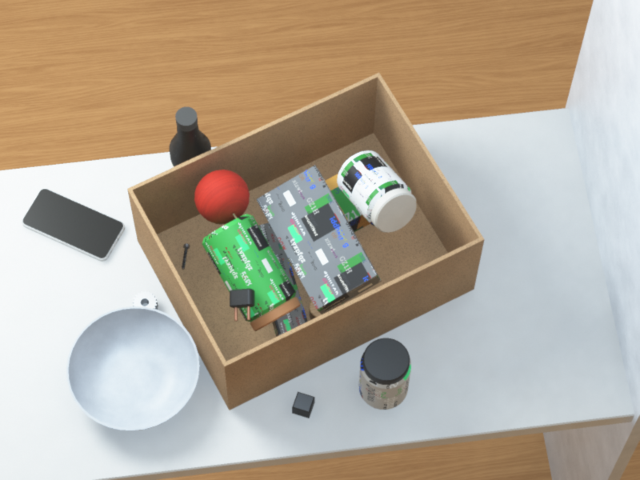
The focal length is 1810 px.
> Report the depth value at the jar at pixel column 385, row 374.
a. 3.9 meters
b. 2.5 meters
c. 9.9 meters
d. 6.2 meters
b. 2.5 meters
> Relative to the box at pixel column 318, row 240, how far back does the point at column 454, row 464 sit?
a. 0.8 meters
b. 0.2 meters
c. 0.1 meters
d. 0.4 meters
a. 0.8 meters
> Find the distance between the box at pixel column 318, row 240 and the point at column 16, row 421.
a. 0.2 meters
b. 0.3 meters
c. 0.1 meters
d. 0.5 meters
d. 0.5 meters
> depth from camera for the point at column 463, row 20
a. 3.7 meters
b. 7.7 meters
a. 3.7 meters
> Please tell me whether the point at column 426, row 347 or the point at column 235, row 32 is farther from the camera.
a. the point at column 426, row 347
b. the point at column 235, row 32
b. the point at column 235, row 32
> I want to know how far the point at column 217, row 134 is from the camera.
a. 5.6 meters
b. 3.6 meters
b. 3.6 meters
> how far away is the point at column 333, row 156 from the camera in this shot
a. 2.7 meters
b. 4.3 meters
a. 2.7 meters
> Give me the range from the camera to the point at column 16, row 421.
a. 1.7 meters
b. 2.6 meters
b. 2.6 meters
